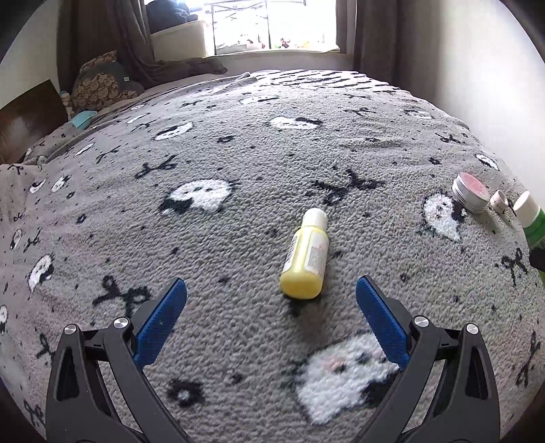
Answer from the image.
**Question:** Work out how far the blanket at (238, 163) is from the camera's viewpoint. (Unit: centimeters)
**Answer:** Around 28.2 cm

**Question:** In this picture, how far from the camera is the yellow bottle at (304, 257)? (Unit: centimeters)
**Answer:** Around 14.7 cm

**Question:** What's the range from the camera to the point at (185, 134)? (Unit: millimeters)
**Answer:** Around 371 mm

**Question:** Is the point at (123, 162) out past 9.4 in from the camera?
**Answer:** Yes

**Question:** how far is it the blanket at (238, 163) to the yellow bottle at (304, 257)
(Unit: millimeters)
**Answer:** Around 185 mm

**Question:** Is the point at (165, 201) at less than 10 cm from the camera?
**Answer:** No

